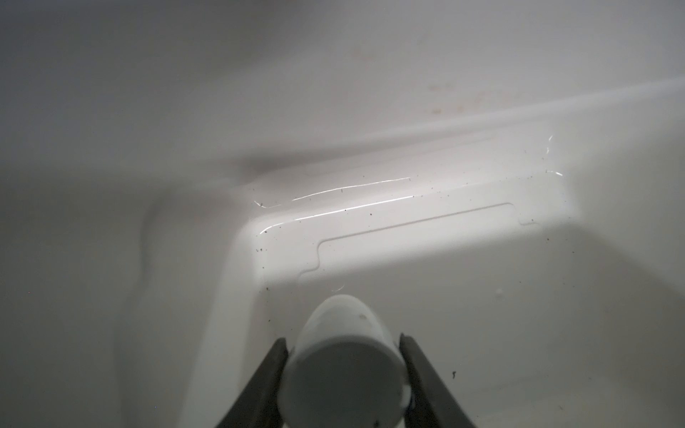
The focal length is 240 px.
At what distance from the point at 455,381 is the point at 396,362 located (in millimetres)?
164

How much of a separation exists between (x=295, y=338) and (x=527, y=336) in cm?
19.5

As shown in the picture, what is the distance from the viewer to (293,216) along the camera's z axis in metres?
0.20

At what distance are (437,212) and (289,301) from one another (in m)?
0.14

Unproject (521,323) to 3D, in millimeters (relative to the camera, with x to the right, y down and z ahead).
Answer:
(152, 87, 204)

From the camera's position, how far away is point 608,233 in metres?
0.21

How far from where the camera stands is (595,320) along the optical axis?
8.18 inches

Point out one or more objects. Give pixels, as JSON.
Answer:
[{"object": "small white dish", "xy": [343, 373]}]

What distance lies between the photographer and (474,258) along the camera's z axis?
0.20m

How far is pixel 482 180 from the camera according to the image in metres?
0.20

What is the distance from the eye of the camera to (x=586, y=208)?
0.21 m

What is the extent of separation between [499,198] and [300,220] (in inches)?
6.66

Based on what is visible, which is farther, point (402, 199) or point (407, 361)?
point (402, 199)

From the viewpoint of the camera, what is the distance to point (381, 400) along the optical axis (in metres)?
0.08

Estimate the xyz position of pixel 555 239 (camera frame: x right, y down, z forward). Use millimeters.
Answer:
(185, 20, 209)

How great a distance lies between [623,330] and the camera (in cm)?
20.9

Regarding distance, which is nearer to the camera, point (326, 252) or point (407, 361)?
point (407, 361)
